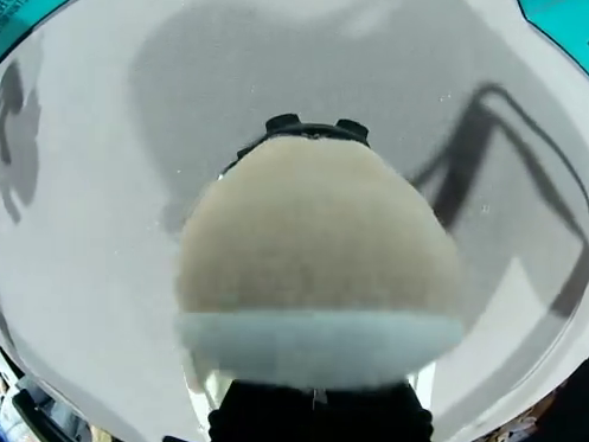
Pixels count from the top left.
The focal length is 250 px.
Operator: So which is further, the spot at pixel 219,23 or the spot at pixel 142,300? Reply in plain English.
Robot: I think the spot at pixel 142,300.
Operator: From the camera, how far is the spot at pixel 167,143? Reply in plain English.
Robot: 0.131 m, roughly.
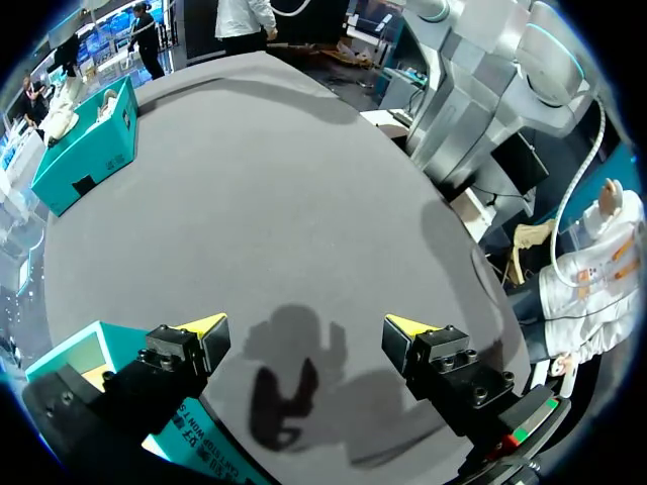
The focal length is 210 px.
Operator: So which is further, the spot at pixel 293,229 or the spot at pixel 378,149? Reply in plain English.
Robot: I think the spot at pixel 378,149.
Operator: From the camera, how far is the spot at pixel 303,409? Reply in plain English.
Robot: 0.224 m, roughly.
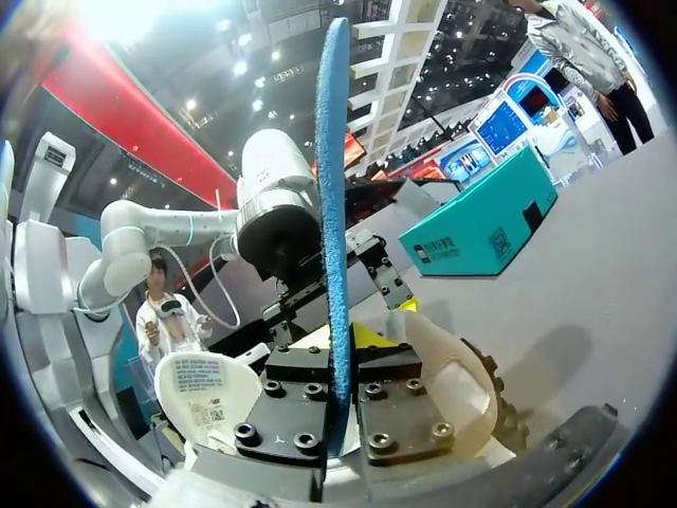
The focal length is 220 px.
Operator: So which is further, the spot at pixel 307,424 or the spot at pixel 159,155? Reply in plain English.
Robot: I think the spot at pixel 159,155.
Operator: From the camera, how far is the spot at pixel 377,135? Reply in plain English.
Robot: 7.324 m, roughly.
